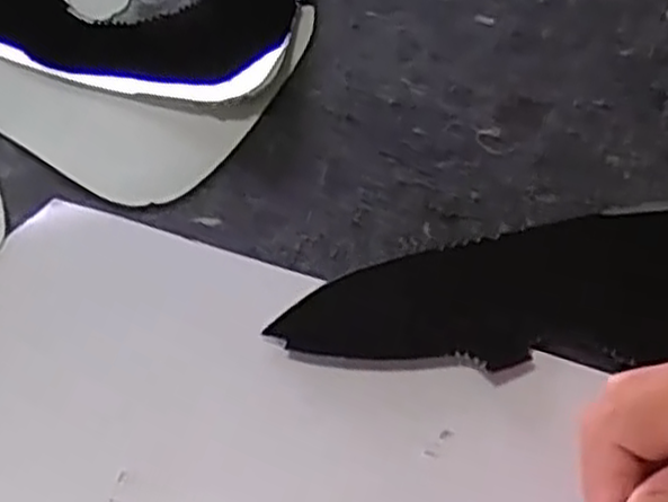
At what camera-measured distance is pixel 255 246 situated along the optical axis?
13.37 inches

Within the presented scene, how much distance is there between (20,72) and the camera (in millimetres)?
422

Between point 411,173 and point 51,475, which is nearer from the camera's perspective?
point 51,475

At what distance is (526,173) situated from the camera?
37.1 cm

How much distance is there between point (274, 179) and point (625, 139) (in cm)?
16.7

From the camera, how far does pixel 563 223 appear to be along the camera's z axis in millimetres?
339

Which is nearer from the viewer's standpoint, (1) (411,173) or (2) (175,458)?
(2) (175,458)

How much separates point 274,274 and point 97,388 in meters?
0.077

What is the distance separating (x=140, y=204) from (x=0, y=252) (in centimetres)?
5.5

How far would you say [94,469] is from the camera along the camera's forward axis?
26.8 centimetres

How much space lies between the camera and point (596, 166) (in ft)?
1.238

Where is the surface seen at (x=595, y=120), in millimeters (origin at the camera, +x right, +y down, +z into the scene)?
(128, -64, 400)

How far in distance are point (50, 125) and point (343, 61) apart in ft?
0.472

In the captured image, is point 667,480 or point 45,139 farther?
point 45,139

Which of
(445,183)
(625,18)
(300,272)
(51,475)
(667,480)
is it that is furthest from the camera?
(625,18)

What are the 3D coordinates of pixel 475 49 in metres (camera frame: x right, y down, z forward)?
(0.076, -0.107, 0.442)

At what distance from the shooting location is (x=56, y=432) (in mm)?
276

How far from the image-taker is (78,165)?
37.3 centimetres

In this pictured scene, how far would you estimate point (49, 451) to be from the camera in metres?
0.272

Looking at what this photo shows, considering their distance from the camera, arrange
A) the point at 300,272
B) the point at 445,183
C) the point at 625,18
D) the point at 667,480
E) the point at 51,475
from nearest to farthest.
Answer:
the point at 667,480 → the point at 51,475 → the point at 300,272 → the point at 445,183 → the point at 625,18

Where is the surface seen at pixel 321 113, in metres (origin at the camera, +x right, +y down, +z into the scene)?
(-0.006, -0.065, 0.401)

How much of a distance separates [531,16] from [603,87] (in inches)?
2.98
